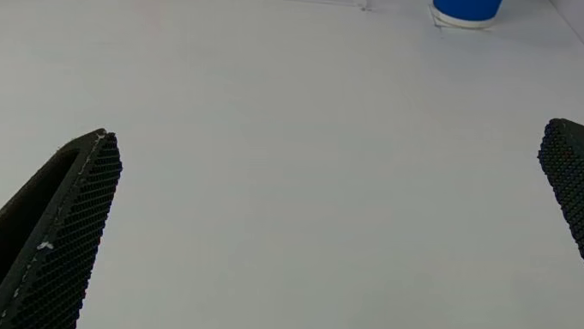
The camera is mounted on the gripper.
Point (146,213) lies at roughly 11.5 in from the camera.
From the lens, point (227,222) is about 11.5 in away.
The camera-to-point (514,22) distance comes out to 20.6 in.
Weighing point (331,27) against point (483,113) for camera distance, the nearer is point (483,113).
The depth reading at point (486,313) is 10.3 in.
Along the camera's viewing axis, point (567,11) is 21.2 in out.
